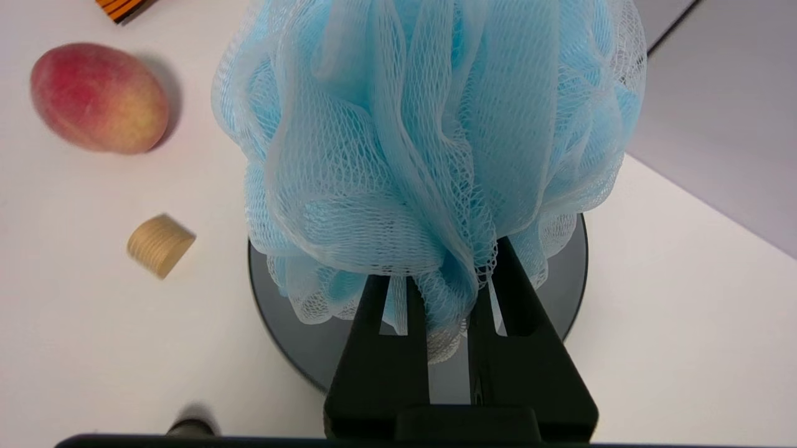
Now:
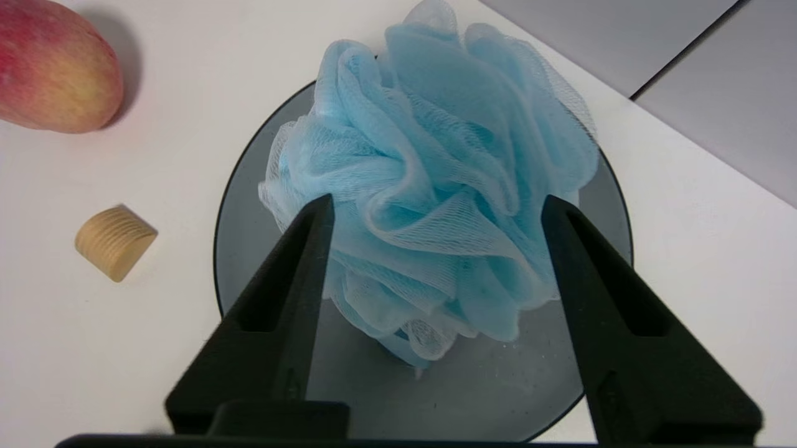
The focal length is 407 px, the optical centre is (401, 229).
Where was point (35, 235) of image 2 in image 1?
[91, 241]
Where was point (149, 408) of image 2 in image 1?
[190, 386]
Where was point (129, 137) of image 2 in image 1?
[169, 158]
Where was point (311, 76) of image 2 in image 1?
hidden
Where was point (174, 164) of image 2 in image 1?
[208, 180]
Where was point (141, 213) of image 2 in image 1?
[180, 220]
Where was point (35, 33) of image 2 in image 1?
[111, 75]
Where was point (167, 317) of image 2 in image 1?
[204, 308]
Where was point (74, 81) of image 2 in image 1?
[136, 111]
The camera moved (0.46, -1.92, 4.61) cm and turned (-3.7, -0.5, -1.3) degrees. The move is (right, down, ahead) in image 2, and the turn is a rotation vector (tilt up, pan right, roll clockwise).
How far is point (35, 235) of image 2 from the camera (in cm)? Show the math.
Same point in image 1: (91, 241)
Lens distortion: small
Without the rotation = (91, 241) rotated by (3.7, 0.5, 1.3) degrees = (96, 208)
Parallax in x = 96 - 35 = 61 px
Pixels from centre = 96 - 401 = -305 px
Depth = (focal length · move right - pixels from centre · move ahead) / parallax = (407 · 0.46 - (-305) · 4.61) / 61 = (187.22 - (-1406.05)) / 61 = 1593.27 / 61 = 26.1 cm
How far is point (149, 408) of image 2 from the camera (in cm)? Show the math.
Same point in image 1: (190, 386)
Lens distortion: small
Without the rotation = (190, 386) rotated by (3.7, 0.5, 1.3) degrees = (196, 351)
Parallax in y = 351 - 408 = -57 px
Pixels from centre = 351 - 229 = 122 px
Depth = (focal length · move down - pixels from centre · move ahead) / parallax = (407 · (-1.92) - 122 · 4.61) / (-57) = (-781.44 - 562.42) / (-57) = -1343.86 / (-57) = 23.6 cm
